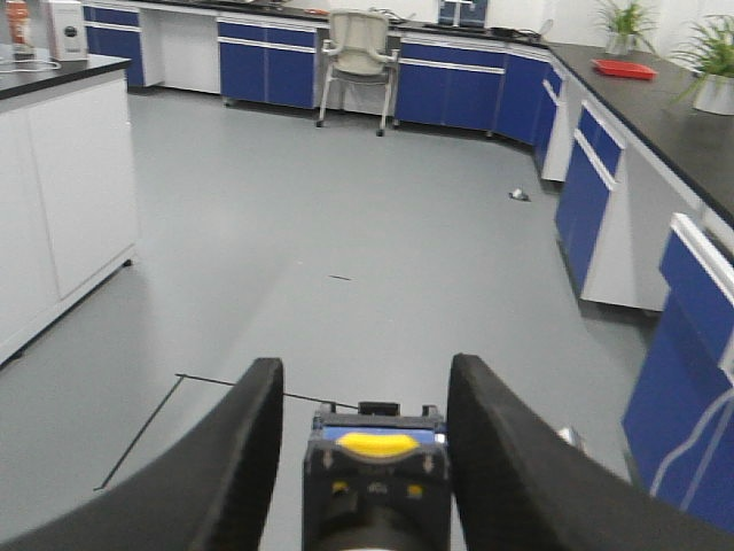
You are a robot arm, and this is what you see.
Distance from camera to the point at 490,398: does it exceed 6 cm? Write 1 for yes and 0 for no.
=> 1
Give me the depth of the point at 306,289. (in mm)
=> Approximately 2189 mm.
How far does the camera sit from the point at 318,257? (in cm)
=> Approximately 244.6 cm.
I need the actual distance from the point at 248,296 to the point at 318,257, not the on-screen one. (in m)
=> Approximately 0.434 m.
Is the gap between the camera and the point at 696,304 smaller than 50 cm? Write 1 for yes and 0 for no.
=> 0
